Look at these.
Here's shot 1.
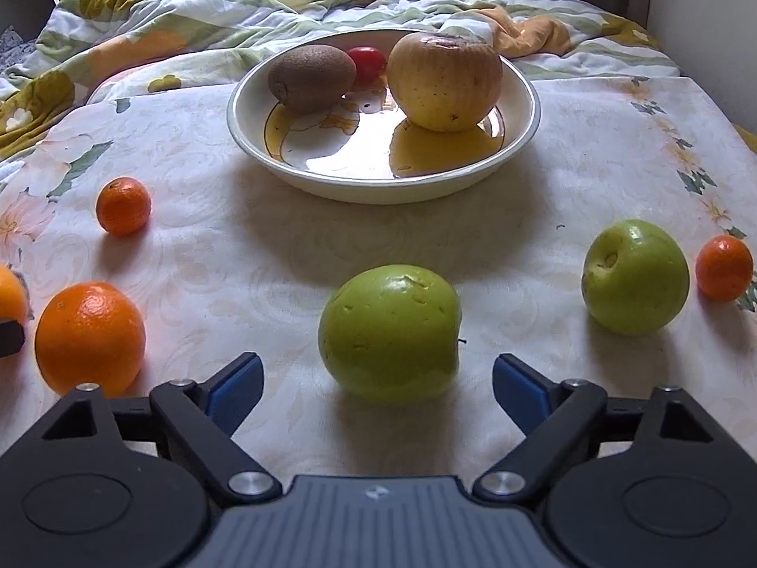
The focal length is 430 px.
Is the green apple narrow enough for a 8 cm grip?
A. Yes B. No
A
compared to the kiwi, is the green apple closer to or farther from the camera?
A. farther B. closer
B
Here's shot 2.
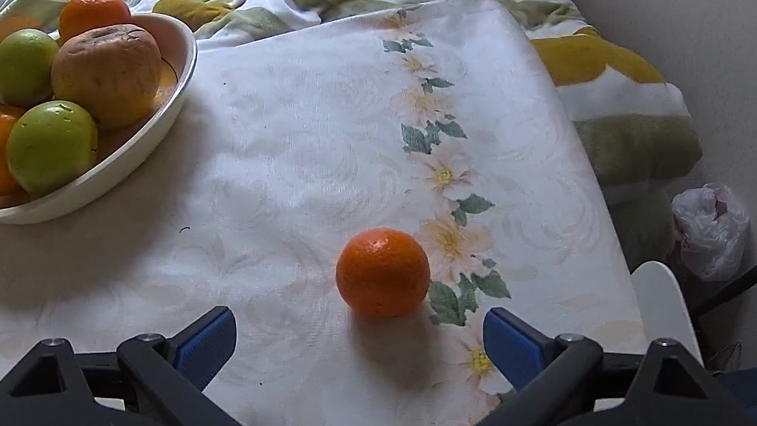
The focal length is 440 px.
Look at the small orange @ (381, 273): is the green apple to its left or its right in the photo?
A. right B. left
B
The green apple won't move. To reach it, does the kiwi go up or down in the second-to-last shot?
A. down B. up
A
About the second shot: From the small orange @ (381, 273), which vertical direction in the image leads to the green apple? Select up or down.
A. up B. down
A
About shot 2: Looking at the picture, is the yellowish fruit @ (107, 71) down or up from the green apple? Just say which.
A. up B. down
A
